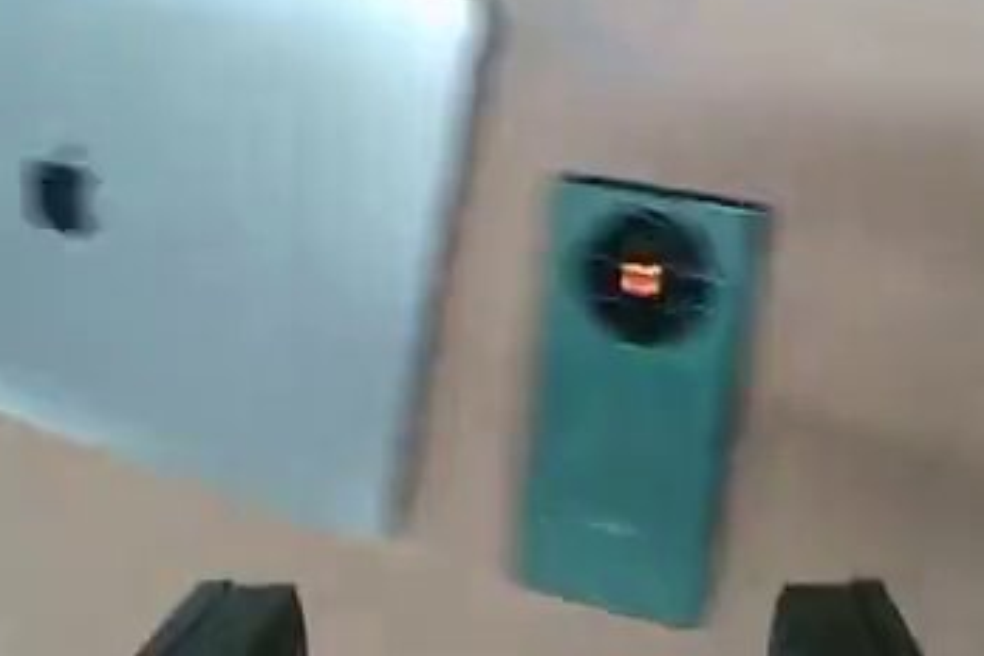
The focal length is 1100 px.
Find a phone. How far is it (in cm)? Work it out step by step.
Position in the image: (634, 394)
Edges: (534, 386), (738, 416)
Apparent span = sqrt((738 - 534)**2 + (416 - 386)**2) = 206 px
Actual span ~ 7.3 cm
Distance from the camera = focal length * actual span / apparent span = 1100 * 7.3 / 206 = 39.0 cm
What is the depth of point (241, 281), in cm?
40.2
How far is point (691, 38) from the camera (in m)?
0.351
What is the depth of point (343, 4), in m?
0.364
